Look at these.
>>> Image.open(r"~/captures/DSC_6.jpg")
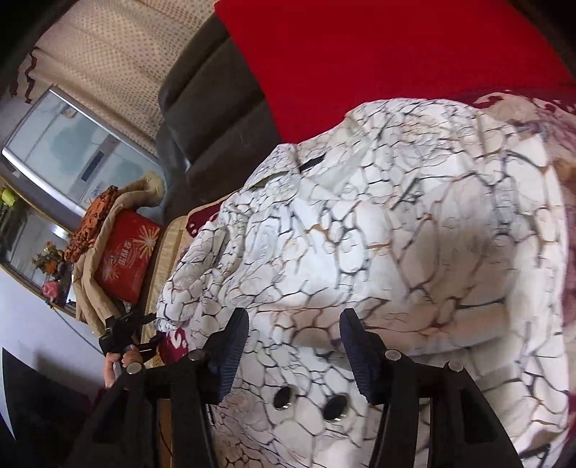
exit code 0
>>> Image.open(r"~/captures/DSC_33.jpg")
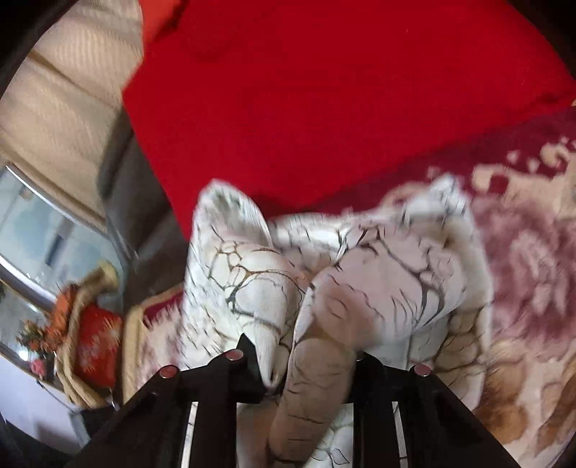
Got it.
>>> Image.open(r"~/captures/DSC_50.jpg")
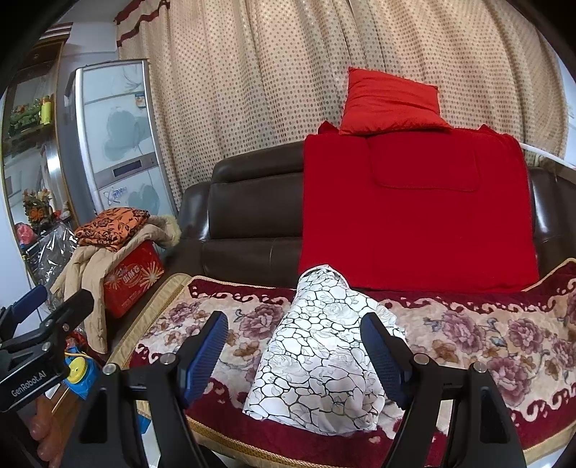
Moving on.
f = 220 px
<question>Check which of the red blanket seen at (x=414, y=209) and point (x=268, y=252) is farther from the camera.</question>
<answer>point (x=268, y=252)</answer>
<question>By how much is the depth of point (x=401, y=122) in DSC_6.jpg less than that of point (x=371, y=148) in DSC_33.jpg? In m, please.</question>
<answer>0.050</answer>
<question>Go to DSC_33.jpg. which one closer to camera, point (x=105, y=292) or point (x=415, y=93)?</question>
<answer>point (x=415, y=93)</answer>
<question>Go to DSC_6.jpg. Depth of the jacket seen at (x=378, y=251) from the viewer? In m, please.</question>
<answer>0.175</answer>
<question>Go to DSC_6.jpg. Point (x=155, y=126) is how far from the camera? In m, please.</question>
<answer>0.744</answer>
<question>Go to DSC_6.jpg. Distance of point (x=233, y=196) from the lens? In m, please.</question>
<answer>0.401</answer>
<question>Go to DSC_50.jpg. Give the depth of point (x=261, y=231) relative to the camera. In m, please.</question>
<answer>0.851</answer>
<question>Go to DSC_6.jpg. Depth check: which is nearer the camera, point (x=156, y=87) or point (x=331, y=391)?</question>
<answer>point (x=331, y=391)</answer>
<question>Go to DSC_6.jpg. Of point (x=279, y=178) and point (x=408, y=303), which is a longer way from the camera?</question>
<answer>point (x=279, y=178)</answer>
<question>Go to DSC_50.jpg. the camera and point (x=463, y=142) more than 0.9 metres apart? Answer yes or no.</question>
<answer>no</answer>
